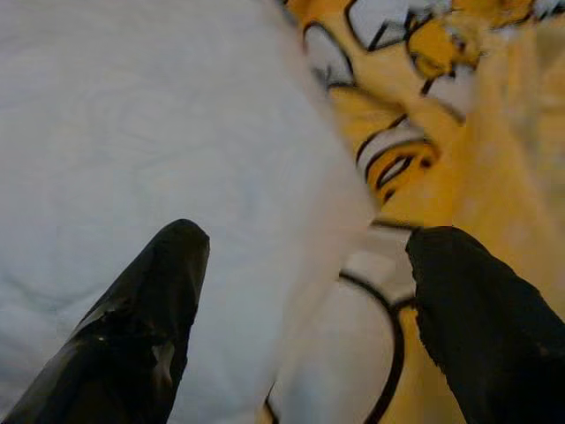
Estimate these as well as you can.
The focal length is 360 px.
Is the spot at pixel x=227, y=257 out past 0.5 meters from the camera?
no
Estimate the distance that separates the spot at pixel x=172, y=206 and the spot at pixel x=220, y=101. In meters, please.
Best guess: 0.132 meters.
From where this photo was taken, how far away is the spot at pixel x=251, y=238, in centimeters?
Approximately 26.2 centimeters.
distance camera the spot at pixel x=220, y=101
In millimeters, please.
Depth: 353 millimeters.
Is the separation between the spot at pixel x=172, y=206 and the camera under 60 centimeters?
yes
